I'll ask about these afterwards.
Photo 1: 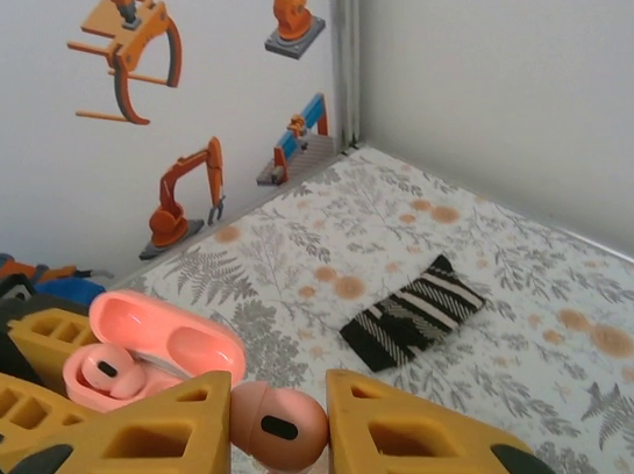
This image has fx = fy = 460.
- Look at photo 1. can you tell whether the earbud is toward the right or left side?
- left
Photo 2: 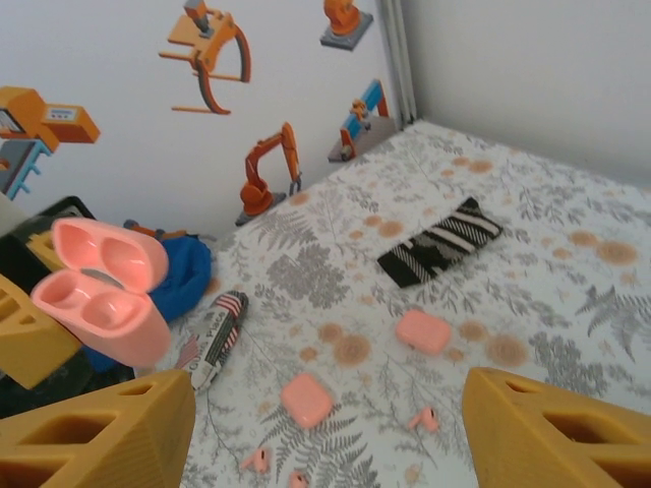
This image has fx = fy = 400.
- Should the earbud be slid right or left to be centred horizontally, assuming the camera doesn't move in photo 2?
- left
